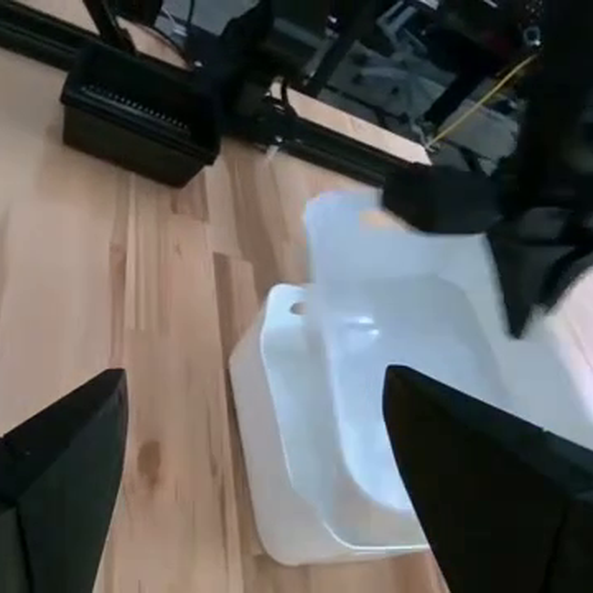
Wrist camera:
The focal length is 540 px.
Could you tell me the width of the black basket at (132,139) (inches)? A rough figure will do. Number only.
6
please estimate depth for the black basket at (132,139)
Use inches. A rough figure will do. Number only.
20
